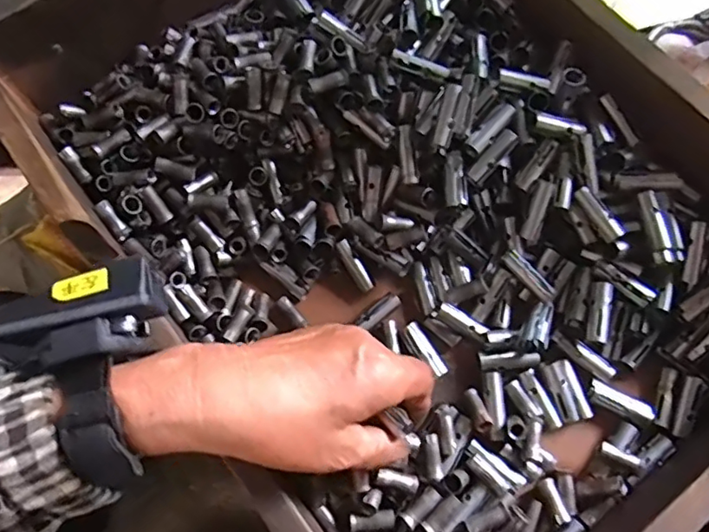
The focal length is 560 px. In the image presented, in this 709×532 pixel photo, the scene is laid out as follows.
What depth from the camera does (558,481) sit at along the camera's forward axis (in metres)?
0.33

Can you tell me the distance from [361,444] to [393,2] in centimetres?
28.0

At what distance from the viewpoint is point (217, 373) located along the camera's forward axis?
0.25 metres

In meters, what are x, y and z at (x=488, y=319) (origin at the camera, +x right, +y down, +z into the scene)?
(0.086, 0.034, 0.360)

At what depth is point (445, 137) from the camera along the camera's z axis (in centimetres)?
33.7

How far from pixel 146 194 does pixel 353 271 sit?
13.7 centimetres

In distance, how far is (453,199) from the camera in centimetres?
34.4

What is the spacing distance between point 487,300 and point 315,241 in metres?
0.12

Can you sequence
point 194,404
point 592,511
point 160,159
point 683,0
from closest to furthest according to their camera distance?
1. point 194,404
2. point 592,511
3. point 160,159
4. point 683,0

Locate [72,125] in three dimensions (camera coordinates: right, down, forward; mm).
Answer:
(-186, -93, 371)

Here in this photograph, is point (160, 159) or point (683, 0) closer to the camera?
point (160, 159)

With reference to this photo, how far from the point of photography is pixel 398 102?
355 millimetres

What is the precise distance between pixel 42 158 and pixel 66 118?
87 millimetres

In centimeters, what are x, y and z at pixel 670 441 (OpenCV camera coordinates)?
(18.7, 10.4, 33.3)

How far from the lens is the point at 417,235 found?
35.5 centimetres

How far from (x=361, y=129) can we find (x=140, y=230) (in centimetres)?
15.3

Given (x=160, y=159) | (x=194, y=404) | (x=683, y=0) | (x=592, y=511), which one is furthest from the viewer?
(x=683, y=0)

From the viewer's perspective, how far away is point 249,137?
36.2cm

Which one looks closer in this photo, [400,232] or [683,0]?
[400,232]

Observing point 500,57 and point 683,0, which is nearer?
point 500,57

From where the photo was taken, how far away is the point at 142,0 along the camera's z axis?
375mm

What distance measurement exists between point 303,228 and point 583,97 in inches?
7.91

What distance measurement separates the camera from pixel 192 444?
0.802 feet
